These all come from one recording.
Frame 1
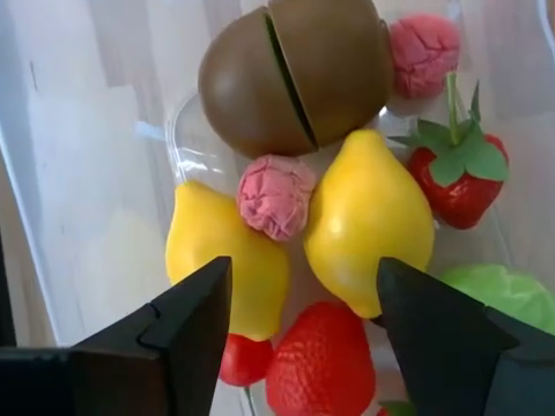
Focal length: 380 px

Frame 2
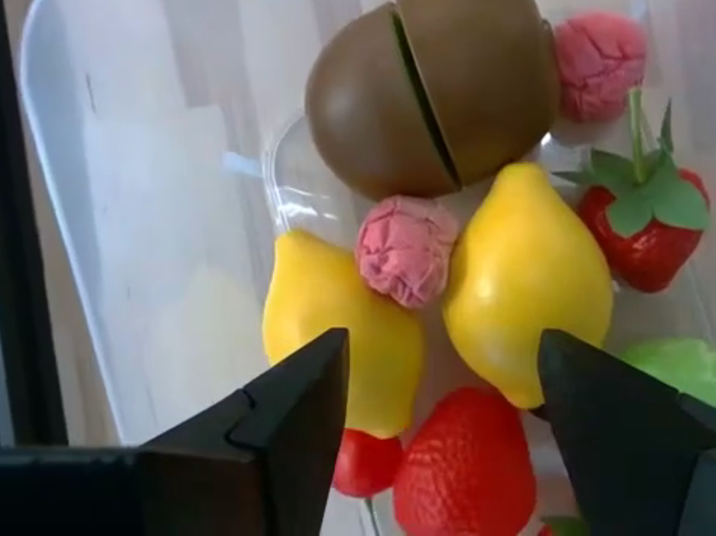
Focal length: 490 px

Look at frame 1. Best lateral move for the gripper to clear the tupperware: right.
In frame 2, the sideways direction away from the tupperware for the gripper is right.
